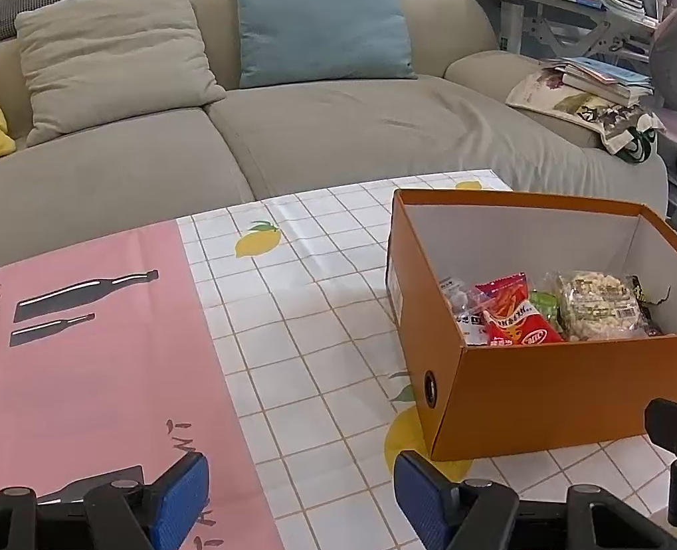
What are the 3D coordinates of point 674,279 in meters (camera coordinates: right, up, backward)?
(0.345, 0.008, -0.424)

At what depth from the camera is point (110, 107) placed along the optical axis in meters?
0.931

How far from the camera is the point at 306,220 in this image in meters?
0.624

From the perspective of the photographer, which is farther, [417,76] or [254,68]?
[417,76]

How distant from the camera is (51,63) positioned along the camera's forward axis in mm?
915

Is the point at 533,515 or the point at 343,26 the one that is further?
the point at 343,26

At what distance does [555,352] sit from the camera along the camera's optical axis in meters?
0.285

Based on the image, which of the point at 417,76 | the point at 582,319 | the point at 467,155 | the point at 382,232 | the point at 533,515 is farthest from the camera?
the point at 417,76

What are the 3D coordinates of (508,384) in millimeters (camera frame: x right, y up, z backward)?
(109, -67, -297)

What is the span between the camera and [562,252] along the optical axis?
49.5cm

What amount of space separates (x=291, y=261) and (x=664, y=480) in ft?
1.429

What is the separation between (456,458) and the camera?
1.109 ft

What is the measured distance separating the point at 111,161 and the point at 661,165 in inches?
48.03

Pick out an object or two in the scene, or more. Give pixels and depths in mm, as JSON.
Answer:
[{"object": "pink strip", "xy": [78, 378], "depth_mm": 397}, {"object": "orange cardboard box", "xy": [590, 391], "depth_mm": 311}, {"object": "red packet", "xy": [515, 316], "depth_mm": 390}]

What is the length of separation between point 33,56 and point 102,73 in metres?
0.205

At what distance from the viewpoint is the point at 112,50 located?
95.5cm

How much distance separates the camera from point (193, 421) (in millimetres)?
366

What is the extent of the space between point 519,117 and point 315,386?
0.901 metres
